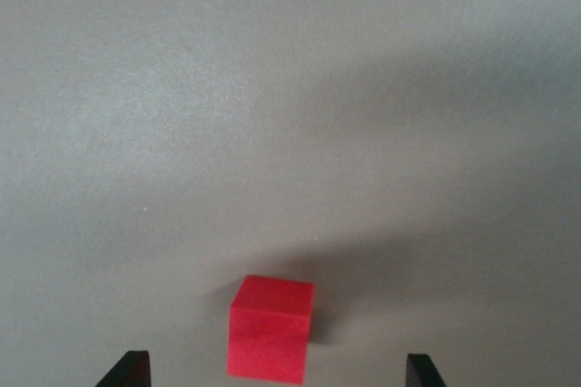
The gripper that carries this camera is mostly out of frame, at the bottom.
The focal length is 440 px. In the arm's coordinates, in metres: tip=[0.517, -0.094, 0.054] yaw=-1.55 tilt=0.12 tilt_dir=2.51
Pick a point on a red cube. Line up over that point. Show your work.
Red cube: pixel (271, 310)
Going straight down, the gripper lands at: (288, 342)
Offset right in the image ≈ -0.007 m
Offset up in the image ≈ 0.015 m
Image right, in the arm's axes = (cos(yaw), sin(yaw)) = (cos(-1.55), sin(-1.55)) = (0.021, -1.000)
Image up, in the arm's axes = (-sin(yaw), cos(yaw)) = (1.000, 0.021)
Move = offset right * image right + offset up * image up = -0.007 * (0.021, -1.000) + 0.015 * (1.000, 0.021) = (0.015, 0.007) m
Target = tip + move = (0.517, -0.094) + (0.015, 0.007) = (0.532, -0.087) m
Length of the move = sqrt(0.015^2 + 0.007^2) = 0.017 m
Lined up before moving (within 0.02 m)? 0.017 < 0.02, so yes
